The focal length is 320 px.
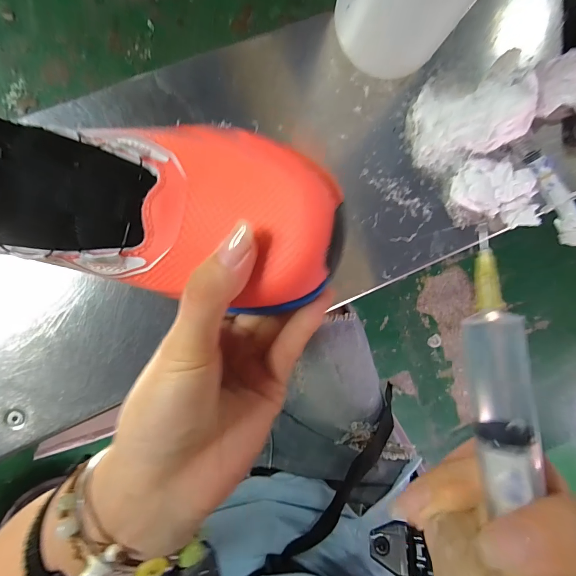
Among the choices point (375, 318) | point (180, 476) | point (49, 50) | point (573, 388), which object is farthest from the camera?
point (573, 388)

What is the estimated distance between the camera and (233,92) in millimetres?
268

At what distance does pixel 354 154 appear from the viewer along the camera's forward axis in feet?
0.918

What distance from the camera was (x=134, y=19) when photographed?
28.2 centimetres

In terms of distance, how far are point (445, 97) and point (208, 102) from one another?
0.670 feet

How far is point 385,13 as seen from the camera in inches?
9.46

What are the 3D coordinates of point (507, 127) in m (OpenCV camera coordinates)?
(0.174, -0.127, 0.255)

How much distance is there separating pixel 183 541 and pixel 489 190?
33.1 cm

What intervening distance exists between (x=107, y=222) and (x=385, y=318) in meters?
1.019

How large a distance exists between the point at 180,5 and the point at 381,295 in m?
0.909

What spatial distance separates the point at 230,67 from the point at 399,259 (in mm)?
218

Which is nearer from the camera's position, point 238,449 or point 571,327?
point 238,449

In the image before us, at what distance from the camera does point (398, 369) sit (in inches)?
42.35

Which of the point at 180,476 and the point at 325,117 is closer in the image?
the point at 180,476

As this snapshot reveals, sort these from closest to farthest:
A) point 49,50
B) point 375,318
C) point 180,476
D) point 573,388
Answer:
point 180,476
point 49,50
point 375,318
point 573,388

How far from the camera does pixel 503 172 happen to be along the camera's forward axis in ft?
0.930

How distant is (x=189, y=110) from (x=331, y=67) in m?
0.127

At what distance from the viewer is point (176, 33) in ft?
0.954

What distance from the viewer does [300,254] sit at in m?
0.122

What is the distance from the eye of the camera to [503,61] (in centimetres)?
25.4

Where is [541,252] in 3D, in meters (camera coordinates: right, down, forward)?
(0.862, -0.122, 1.094)

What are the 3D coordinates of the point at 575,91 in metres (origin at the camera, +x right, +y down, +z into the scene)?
(0.236, -0.161, 0.264)

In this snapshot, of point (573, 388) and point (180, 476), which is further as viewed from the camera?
point (573, 388)
